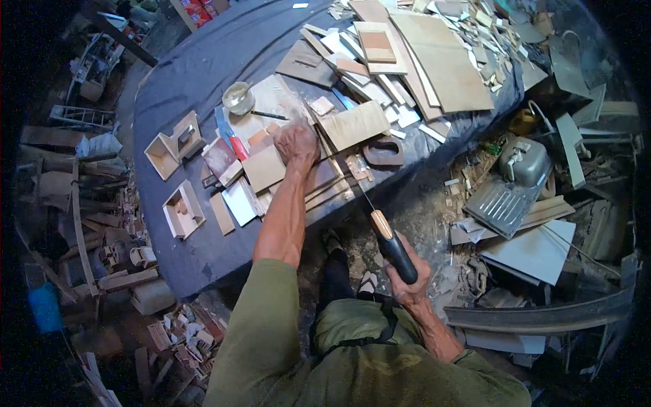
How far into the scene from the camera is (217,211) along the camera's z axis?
0.52 metres

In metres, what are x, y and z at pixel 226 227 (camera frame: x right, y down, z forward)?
(-0.296, 0.069, 0.522)

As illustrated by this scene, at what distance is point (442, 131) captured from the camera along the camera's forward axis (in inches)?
20.57

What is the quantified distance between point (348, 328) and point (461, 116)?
67.7 cm

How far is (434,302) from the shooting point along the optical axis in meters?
1.23

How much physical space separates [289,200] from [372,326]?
342mm

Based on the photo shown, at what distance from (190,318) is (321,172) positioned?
167.8 cm

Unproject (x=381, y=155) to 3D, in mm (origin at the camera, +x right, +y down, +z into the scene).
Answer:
(127, -122, 523)

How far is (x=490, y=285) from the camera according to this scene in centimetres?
106.9

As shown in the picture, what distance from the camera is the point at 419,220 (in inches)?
49.97

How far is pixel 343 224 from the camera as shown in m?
1.31

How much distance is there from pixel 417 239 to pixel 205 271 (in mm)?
1179

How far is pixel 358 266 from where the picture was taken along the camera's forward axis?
1.25 m

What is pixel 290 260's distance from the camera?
0.29 m

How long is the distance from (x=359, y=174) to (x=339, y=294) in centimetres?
93.7

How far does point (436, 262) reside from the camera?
1207 millimetres

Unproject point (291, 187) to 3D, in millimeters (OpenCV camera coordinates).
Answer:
(-75, -26, 372)

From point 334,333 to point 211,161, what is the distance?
544mm
